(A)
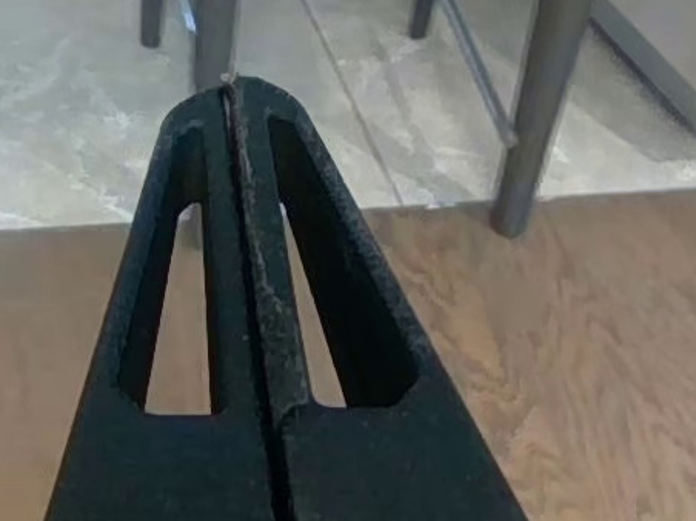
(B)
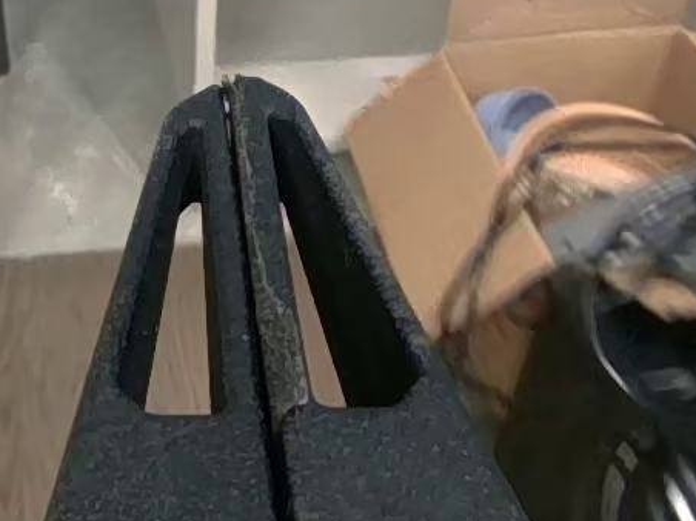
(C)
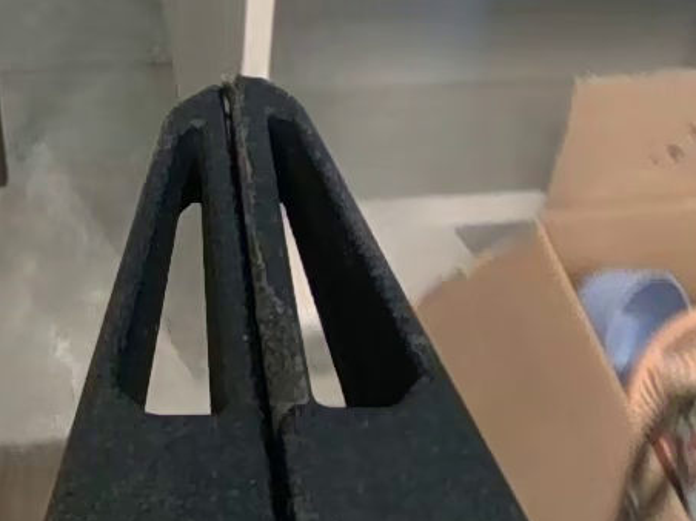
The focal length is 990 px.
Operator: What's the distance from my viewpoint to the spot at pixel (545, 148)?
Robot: 107.0 cm
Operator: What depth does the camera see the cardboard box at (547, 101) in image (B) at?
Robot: 102.5 cm
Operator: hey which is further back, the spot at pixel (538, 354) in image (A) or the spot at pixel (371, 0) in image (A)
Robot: the spot at pixel (371, 0) in image (A)
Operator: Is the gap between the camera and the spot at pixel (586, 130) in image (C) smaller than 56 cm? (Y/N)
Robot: N
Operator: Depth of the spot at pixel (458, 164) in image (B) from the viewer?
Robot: 89.9 cm
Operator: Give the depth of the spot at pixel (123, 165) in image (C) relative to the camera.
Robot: 115.7 cm
